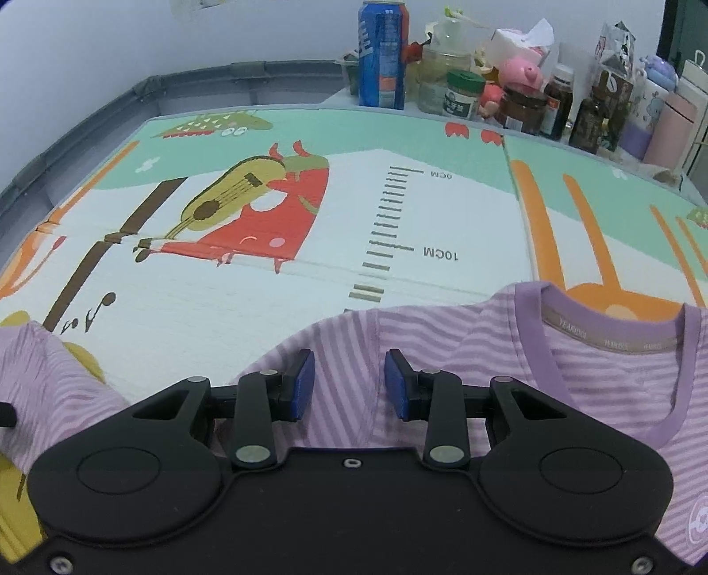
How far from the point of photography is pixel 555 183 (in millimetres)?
308

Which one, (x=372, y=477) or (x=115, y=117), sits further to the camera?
(x=115, y=117)

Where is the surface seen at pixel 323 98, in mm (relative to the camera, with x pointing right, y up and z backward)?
(-109, 685, -1155)

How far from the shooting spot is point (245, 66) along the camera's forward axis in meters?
1.095

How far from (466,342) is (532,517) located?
139 millimetres

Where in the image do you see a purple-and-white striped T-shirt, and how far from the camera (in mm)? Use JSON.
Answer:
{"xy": [598, 385], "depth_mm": 145}

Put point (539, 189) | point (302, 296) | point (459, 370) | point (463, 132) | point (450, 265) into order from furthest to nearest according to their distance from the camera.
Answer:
point (463, 132)
point (539, 189)
point (450, 265)
point (302, 296)
point (459, 370)

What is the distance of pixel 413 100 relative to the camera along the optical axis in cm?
42.9

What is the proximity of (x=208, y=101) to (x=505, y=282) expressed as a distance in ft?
5.000

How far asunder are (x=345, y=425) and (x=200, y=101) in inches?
62.67

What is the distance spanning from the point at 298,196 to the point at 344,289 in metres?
0.119

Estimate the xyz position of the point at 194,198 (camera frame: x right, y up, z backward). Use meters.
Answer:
(-0.158, 0.076, -0.299)

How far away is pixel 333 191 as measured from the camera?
0.968 feet

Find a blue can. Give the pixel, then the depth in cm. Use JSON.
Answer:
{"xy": [383, 53], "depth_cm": 35.2}

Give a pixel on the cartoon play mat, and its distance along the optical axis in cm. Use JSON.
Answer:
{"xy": [266, 301], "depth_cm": 20.4}

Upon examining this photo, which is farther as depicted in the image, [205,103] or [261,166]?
[205,103]

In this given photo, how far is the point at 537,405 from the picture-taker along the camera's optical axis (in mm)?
68

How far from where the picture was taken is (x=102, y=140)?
107.2 centimetres

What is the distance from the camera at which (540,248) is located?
0.800ft

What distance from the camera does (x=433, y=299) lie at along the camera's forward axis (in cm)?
21.3

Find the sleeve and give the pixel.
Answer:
(40,367)
